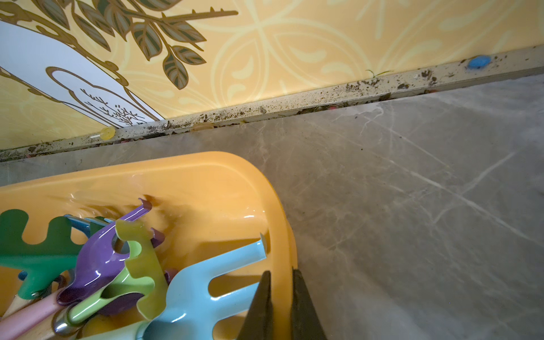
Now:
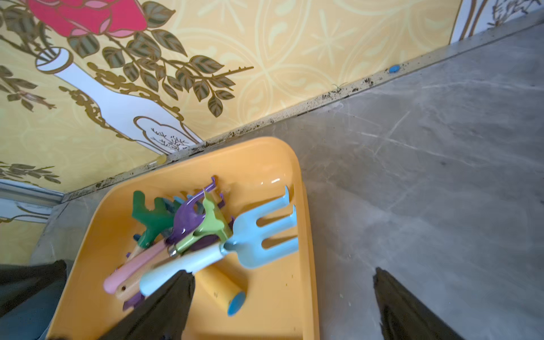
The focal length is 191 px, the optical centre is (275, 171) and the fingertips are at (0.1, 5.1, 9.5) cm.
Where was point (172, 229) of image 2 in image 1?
[75, 273]
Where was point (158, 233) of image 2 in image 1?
[55, 277]
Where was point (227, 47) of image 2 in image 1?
out of view
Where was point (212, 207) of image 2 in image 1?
[137, 249]
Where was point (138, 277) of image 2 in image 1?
out of view
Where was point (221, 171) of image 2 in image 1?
[162, 188]
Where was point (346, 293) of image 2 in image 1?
out of view
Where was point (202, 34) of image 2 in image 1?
out of view
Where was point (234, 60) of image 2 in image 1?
out of view
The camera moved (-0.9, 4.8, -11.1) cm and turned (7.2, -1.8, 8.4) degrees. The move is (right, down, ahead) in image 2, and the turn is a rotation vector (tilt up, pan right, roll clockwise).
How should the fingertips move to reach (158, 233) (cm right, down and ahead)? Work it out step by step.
In image 1: (55, 277)
Lens distortion: small
With the camera's turn undone = (55, 277) rotated by (-7.2, 1.8, -8.4) degrees = (69, 340)
Disparity in y = 340 - 233 = 107 px
Pixels from centre = 340 - 171 = 169 px
Depth = (focal length × move down - pixels from centre × move ahead) / disparity = (191 × 4.8 - 169 × (-11.1)) / 107 = (916.8 - (-1875.9)) / 107 = 2792.7 / 107 = 26.1 cm
Right of the camera ≈ -16.0 cm
Down from the camera ≈ 8.0 cm
From the fingertips = (right, down, depth) - fingertips = (-16.0, 8.0, 26.1) - (0.1, 5.1, 9.5) = (-16.1, 2.9, 16.6) cm
Between the fingers? no
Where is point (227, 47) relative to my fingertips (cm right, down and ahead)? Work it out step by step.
In image 1: out of view, so can't triangulate
Depth by eye ≈ 25.1 cm
Right of the camera ≈ -6.3 cm
Down from the camera ≈ -15.2 cm
From the fingertips = (right, down, depth) - fingertips = (-6.3, -15.2, 25.1) - (0.1, 5.1, 9.5) = (-6.4, -20.3, 15.6) cm
Between the fingers? no
